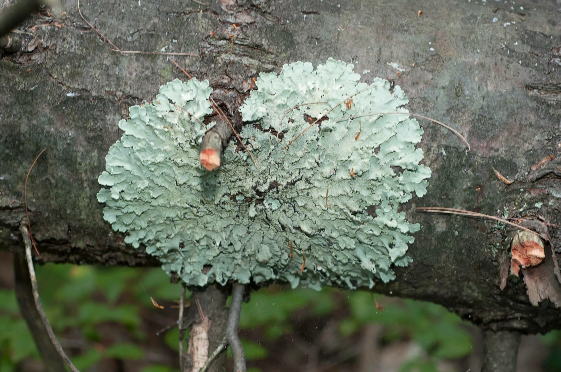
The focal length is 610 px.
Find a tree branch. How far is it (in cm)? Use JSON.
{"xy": [214, 144], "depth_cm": 25.3}
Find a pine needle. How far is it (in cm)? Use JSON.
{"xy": [416, 115], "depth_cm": 30.6}
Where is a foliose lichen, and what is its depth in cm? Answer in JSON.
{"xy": [272, 189], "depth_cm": 31.8}
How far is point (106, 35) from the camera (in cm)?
30.4
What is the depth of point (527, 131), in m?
0.306
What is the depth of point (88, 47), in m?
0.303
